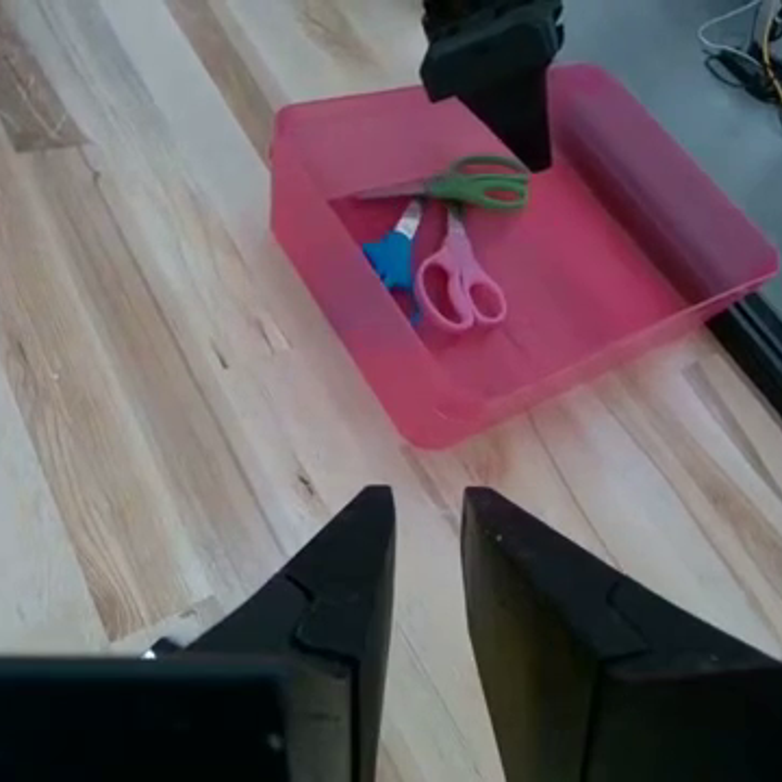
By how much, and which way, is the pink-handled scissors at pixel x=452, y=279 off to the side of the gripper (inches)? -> right 1.6 in
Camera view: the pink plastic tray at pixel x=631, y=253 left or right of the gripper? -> right
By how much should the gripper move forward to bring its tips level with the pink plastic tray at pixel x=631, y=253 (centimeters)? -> 38.8 cm
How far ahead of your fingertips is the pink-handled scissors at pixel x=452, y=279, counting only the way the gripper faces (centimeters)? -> 30.8 cm
